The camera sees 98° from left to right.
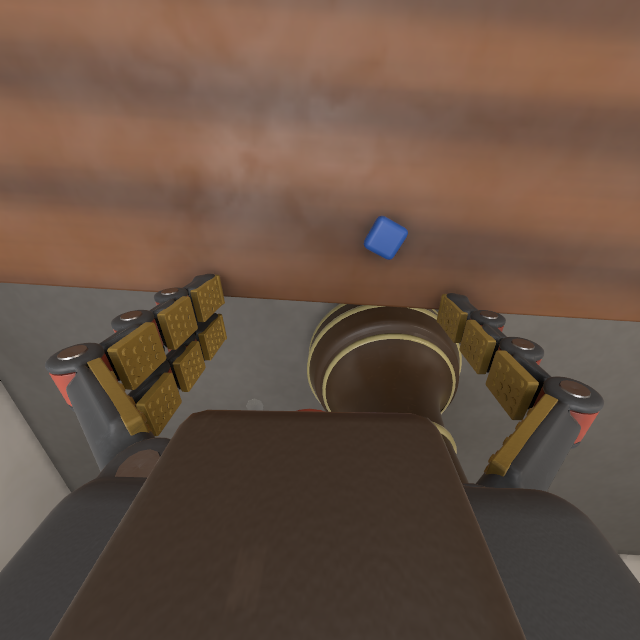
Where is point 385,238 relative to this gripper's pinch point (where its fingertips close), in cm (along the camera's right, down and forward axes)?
(2.8, -3.3, -2.9)

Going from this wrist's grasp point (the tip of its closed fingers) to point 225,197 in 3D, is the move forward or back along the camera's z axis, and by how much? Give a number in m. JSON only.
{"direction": "back", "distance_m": 0.028}

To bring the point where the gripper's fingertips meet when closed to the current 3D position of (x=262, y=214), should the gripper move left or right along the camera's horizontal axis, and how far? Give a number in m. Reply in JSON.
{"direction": "left", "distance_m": 0.035}

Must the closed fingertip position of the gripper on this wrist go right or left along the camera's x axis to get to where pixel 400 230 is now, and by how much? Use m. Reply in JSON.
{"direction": "right", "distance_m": 0.035}

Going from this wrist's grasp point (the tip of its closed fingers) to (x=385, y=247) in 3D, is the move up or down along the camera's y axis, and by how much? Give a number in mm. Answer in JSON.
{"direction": "up", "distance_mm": 29}

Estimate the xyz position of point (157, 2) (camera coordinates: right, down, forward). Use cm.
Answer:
(-6.4, -12.5, 10.8)

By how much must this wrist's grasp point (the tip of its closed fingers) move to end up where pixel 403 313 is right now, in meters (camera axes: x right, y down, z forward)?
(0.252, -0.012, 0.677)

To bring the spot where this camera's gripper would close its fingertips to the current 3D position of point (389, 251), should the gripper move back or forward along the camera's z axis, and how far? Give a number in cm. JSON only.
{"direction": "back", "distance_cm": 2.6}

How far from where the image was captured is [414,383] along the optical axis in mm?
745

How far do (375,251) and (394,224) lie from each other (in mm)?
16

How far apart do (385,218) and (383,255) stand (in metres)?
0.02

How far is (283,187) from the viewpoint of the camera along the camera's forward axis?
0.451 ft

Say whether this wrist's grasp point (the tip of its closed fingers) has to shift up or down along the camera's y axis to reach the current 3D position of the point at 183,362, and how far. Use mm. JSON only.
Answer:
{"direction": "down", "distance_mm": 28}

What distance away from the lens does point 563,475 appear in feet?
4.60

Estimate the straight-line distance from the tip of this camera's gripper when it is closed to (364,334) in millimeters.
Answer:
672

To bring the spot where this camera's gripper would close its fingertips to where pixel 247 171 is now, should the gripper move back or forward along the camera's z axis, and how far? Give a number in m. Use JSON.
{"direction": "back", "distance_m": 0.034}

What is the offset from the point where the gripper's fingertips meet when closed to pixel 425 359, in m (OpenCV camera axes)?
(0.304, 0.124, 0.636)

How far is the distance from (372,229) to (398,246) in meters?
0.02

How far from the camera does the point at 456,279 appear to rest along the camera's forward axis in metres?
0.16

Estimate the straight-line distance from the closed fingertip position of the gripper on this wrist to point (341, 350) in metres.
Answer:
0.69
